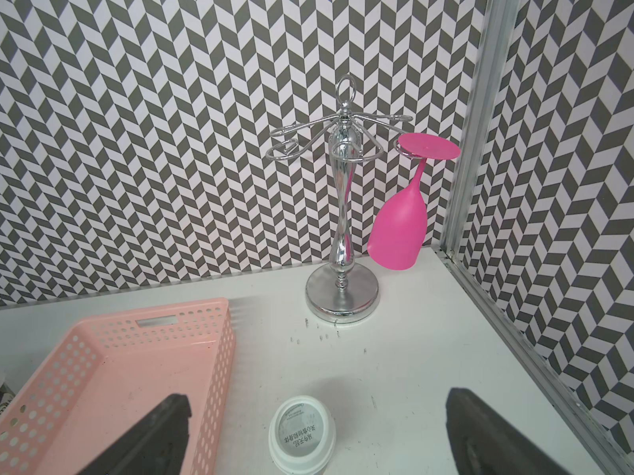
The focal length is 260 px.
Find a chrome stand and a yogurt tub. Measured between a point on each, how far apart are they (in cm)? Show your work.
Chrome stand: pixel (343, 285), depth: about 51.8 cm
Yogurt tub: pixel (300, 429), depth: about 30.0 cm
Offset in the image plane: about 14.9 cm
Depth offset = 51.8 - 30.0 = 21.8 cm
Straight-line distance = sqrt(offset in the image plane^2 + depth offset^2) = sqrt(14.9^2 + 21.8^2) = 26.4 cm
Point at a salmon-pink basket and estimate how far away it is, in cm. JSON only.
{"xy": [126, 358], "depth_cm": 45.7}
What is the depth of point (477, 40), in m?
0.43
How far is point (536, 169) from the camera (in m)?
0.42
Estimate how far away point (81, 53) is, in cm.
40.1
